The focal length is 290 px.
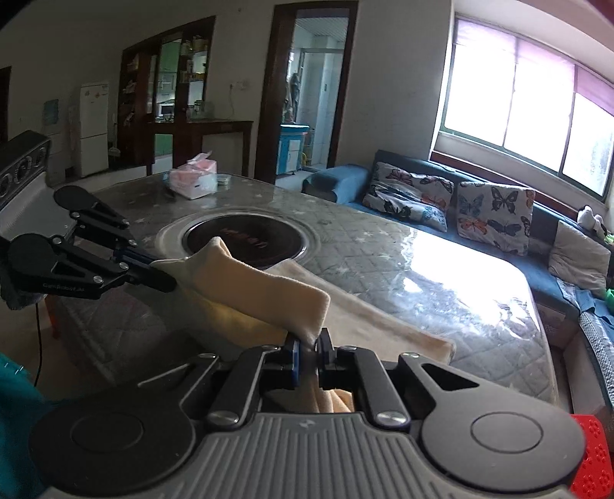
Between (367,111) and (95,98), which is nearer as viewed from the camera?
(367,111)

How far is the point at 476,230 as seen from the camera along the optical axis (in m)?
1.68

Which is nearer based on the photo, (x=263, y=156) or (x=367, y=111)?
(x=367, y=111)

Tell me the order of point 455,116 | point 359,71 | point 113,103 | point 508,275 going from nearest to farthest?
1. point 508,275
2. point 359,71
3. point 455,116
4. point 113,103

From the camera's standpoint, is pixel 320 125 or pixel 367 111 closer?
pixel 367 111

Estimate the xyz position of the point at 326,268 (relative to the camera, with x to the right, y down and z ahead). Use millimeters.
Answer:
(34, -1, 475)

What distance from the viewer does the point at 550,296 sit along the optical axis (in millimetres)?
1179

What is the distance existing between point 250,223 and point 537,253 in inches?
81.90

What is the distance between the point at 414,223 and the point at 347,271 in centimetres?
140.6

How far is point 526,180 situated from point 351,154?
68.33 inches

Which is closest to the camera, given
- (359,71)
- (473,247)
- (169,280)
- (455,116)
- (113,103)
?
(169,280)

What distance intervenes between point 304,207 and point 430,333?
0.48m

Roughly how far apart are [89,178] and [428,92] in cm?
440.5

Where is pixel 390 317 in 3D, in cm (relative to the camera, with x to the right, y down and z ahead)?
(10.8, 6.2, 35.1)

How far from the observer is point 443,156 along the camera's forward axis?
2085 mm

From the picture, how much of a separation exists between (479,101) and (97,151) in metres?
5.01

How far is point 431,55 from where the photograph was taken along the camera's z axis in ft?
5.21

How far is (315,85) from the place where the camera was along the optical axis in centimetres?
391.9

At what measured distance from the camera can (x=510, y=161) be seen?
80.81 inches

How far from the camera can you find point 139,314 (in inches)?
12.50

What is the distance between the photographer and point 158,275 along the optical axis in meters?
0.21

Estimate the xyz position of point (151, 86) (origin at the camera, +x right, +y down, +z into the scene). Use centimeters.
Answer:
(-249.8, -293.9, 341.2)

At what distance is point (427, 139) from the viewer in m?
1.92
